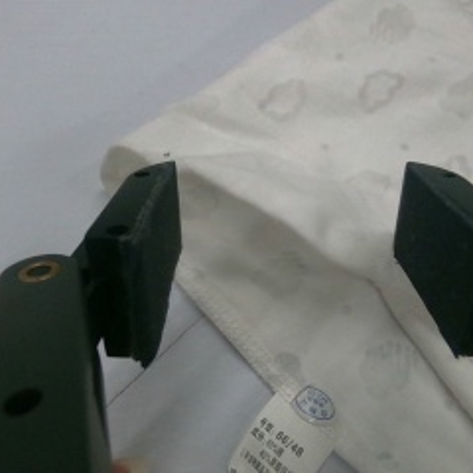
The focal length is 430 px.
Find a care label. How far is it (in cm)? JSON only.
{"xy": [286, 446], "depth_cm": 12.1}
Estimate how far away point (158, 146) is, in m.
0.146
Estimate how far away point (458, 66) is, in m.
0.192
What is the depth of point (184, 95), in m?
0.173
